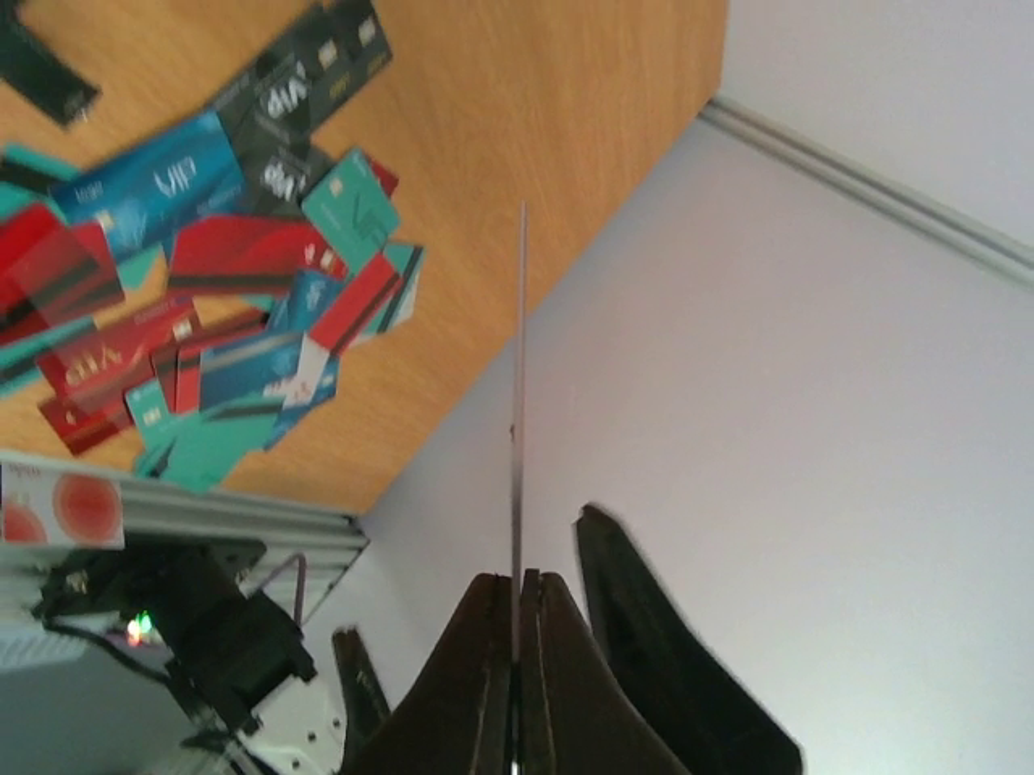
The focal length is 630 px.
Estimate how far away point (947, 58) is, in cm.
57.8
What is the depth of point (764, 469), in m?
0.717
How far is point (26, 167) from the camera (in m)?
0.271
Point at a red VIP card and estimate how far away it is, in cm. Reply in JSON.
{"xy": [105, 362], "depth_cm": 35.7}
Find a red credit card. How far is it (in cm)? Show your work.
Position in the image: (375, 283)
Endpoints: (322, 346), (389, 265)
Span in the image = √((389 - 322)² + (346 - 265)²) = 105 px
True span ≈ 8.3 cm
Distance from the camera = focal length × true span / span in the image = 630 × 8.3 / 105 = 49.8 cm
